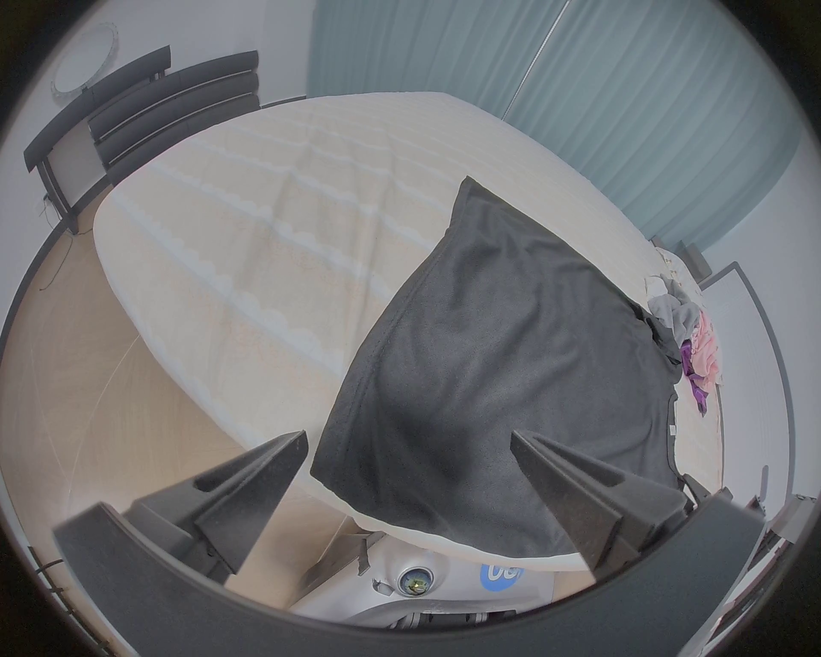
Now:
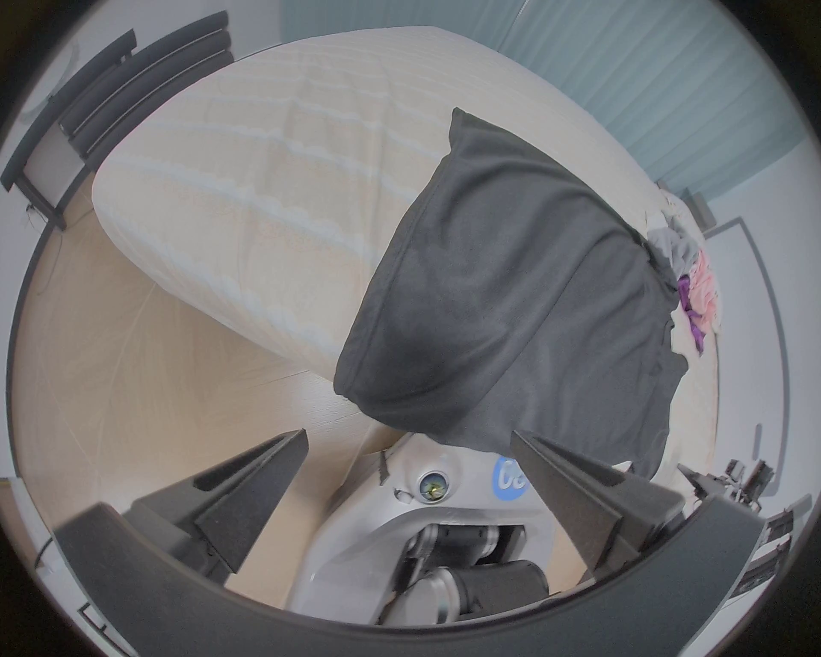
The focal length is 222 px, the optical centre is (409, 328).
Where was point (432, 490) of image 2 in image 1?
[414, 586]
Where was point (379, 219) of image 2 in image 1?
[363, 332]
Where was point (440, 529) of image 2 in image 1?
[423, 616]
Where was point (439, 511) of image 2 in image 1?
[421, 603]
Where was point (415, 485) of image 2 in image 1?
[396, 579]
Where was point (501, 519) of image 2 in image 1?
[490, 607]
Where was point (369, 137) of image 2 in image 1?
[362, 225]
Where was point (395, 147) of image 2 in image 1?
[389, 238]
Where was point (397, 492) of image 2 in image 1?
[376, 583]
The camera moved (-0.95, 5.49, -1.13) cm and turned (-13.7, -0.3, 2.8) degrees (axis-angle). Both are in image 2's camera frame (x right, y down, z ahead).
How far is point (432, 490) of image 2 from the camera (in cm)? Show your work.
Match in image 1: (414, 586)
Lens distortion: too large to triangulate
Depth ≈ 27.6 cm
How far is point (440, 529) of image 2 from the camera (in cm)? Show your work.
Match in image 1: (423, 616)
Lens distortion: too large to triangulate
Depth ≈ 29.5 cm
